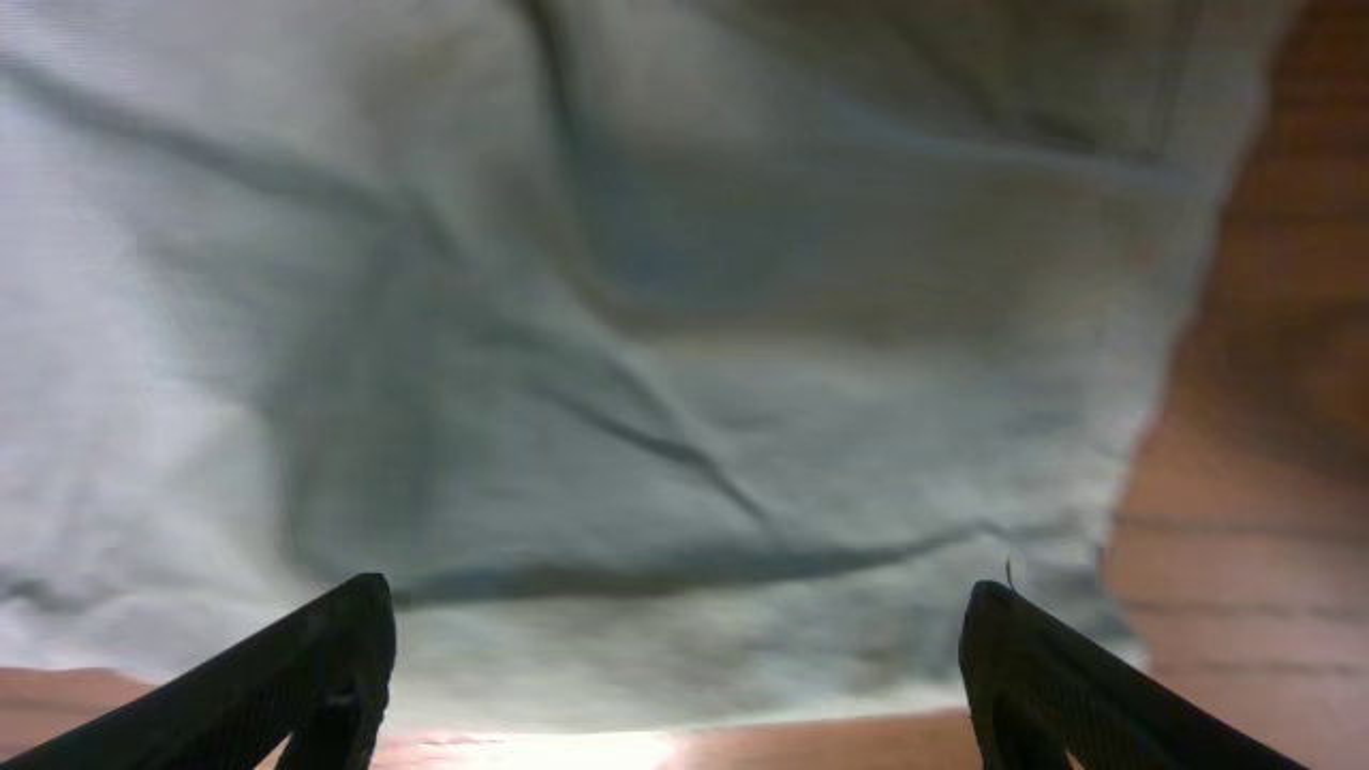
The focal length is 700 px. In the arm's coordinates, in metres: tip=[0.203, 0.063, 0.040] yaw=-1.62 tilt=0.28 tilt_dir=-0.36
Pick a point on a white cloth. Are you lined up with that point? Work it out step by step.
White cloth: at (625, 313)
Where the gripper would land: (655, 501)
Error right in the picture: about -0.007 m
Error up in the picture: about 0.041 m
Picture right, in the arm's axes = (cos(yaw), sin(yaw)) = (cos(-1.62), sin(-1.62)) = (-0.049, -0.999)
Picture up, in the arm's axes = (-sin(yaw), cos(yaw)) = (0.999, -0.049)
Move = error right * picture right + error up * picture up = -0.007 * (-0.049, -0.999) + 0.041 * (0.999, -0.049) = (0.041, 0.005) m
Goal = tip + move = (0.203, 0.063) + (0.041, 0.005) = (0.244, 0.068) m
Distance to move = sqrt(0.041^2 + 0.005^2) = 0.041 m
Lined up (within 0.02 m)? 0.041 >= 0.02, so no
